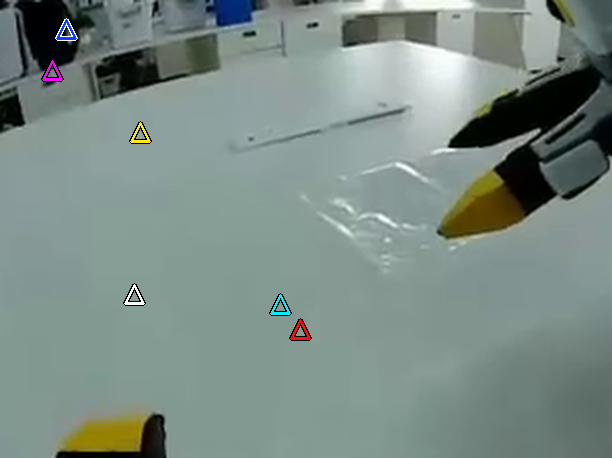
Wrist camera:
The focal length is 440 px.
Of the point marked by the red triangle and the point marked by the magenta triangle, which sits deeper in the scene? The point marked by the magenta triangle
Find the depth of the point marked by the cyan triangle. About 32.3 centimetres
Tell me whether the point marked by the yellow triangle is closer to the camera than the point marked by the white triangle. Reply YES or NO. NO
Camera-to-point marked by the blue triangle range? About 192.1 centimetres
